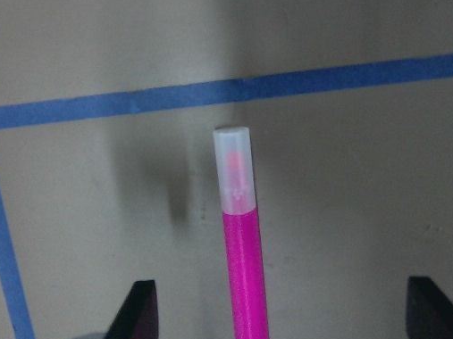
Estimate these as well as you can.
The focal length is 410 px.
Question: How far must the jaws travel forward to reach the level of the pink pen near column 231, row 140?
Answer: 2.3 centimetres

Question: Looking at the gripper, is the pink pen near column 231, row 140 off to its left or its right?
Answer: Left

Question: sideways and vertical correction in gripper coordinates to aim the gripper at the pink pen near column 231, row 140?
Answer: Left: 1.9 centimetres, then up: 5.5 centimetres

